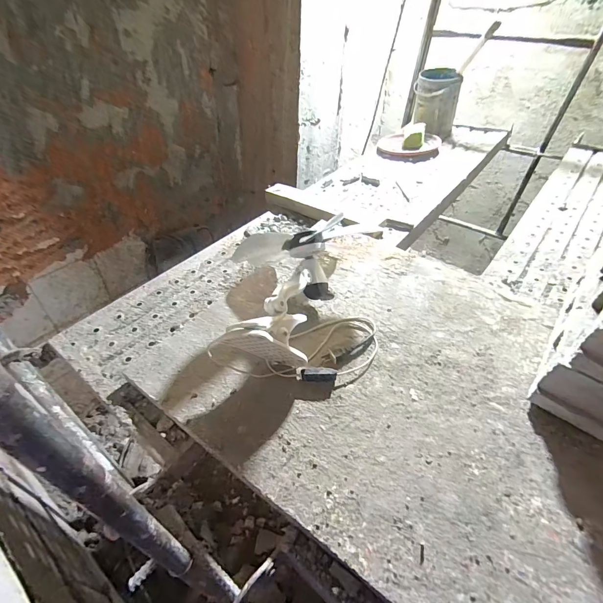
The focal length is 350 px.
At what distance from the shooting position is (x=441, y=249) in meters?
2.421

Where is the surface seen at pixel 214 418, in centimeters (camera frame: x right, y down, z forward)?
(-13.6, 18.2, 54.2)

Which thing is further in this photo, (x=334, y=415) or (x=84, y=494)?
(x=334, y=415)

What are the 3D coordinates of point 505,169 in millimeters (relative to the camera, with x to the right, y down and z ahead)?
(1117, -722, 1901)

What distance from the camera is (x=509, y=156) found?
6.148 ft

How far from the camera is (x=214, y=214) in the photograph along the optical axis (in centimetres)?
157.5

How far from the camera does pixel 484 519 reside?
437mm

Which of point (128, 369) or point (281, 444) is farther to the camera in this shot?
point (128, 369)

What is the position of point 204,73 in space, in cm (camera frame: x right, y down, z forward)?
(-34.5, -81.6, 124.0)

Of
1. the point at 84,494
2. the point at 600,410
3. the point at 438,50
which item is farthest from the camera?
the point at 438,50

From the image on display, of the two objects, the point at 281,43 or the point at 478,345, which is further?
the point at 281,43

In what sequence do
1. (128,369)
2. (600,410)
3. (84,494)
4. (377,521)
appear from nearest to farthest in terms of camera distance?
(84,494) < (377,521) < (600,410) < (128,369)

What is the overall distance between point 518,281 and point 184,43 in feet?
4.095

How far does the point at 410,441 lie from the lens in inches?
20.15

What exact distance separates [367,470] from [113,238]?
3.807 ft

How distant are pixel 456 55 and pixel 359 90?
0.574m

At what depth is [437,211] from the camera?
107.1cm

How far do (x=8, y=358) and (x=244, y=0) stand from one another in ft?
4.187

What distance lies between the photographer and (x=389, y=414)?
1.785 ft

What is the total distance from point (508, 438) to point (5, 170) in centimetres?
127.7

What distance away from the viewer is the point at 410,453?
49.8 cm

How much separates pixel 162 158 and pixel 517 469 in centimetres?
133.3

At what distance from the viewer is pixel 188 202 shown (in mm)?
1433
